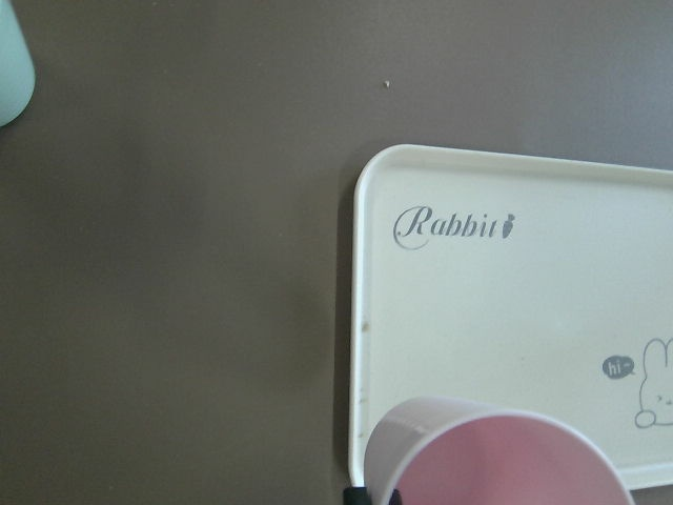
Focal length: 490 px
<question>Has pixel 183,366 got more than 59 cm of space between it and the camera? Yes or no?</question>
<answer>no</answer>
<question>Has pixel 208,438 got more than 20 cm of space between it and the camera? Yes or no?</question>
<answer>yes</answer>
<question>Has pixel 43,397 got more than 30 cm of space between it and the camera? Yes or no?</question>
<answer>no</answer>
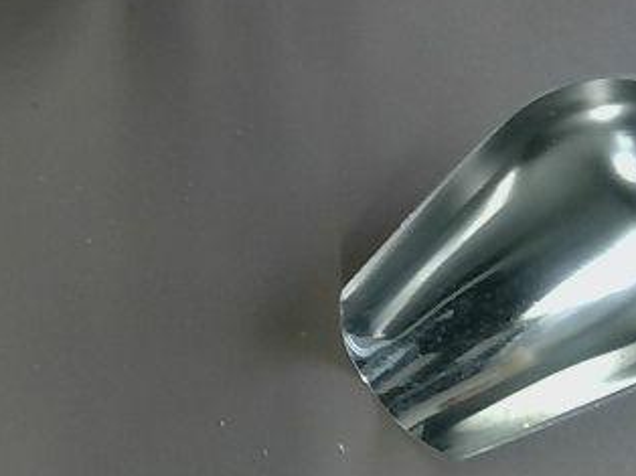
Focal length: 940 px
<question>Has pixel 11,205 got more than 70 cm of space between it and the camera? Yes or no?</question>
<answer>no</answer>
<question>Has pixel 219,59 got more than 20 cm of space between it and the camera? Yes or no?</question>
<answer>yes</answer>
<question>Has pixel 628,215 got more than 20 cm of space between it and the camera? Yes or no?</question>
<answer>yes</answer>
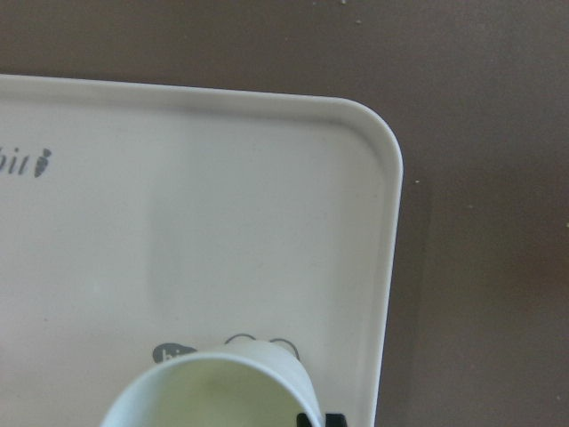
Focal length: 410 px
<question>Has pixel 305,15 got more than 10 cm of space between it and the camera? Yes or no?</question>
<answer>yes</answer>
<question>Has pixel 111,400 got more than 33 cm of space between it and the camera? Yes or no?</question>
<answer>no</answer>
<question>Has pixel 500,44 got more than 36 cm of space between it and the camera? Yes or no?</question>
<answer>no</answer>
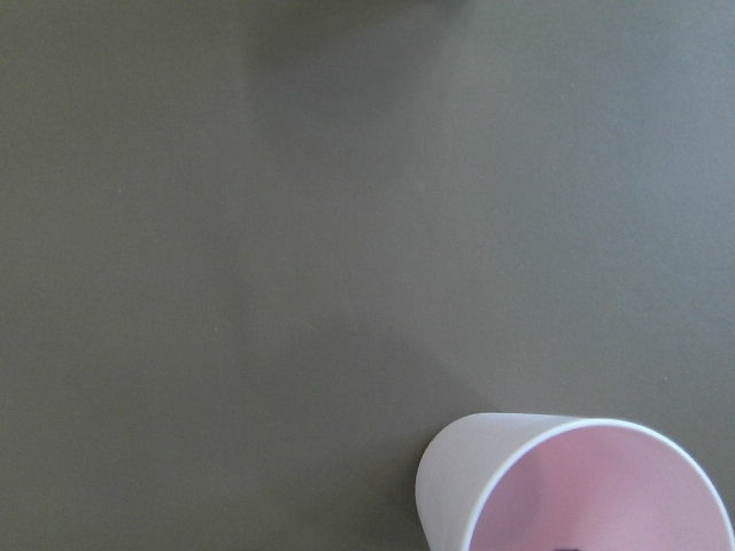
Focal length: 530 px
<question>Has pixel 97,517 got more than 10 cm of space between it and the camera? Yes or no?</question>
<answer>yes</answer>
<question>Has pixel 556,369 got more than 40 cm of space between it and the camera? Yes or no?</question>
<answer>no</answer>
<question>Has pixel 453,292 got more than 50 cm of space between it and the camera? Yes or no?</question>
<answer>no</answer>
